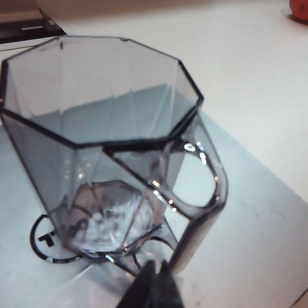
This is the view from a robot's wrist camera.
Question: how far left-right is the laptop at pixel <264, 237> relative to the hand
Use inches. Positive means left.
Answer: -2.5

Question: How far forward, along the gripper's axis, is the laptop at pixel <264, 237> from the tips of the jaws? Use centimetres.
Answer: 8.6

